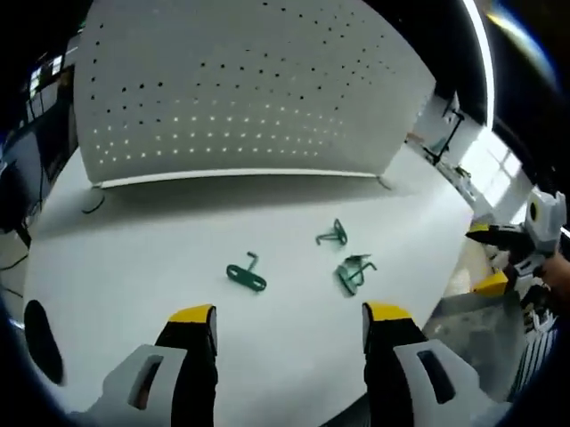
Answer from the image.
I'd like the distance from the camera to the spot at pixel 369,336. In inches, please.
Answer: The spot at pixel 369,336 sits about 3.2in away.
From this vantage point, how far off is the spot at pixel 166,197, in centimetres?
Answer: 23.6cm.
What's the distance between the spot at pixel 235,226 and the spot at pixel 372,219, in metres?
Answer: approx 0.268m
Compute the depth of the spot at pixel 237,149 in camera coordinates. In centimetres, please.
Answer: Around 28.1cm.
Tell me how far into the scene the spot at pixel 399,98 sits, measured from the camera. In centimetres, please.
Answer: Around 31.0cm.
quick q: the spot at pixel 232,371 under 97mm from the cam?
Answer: no
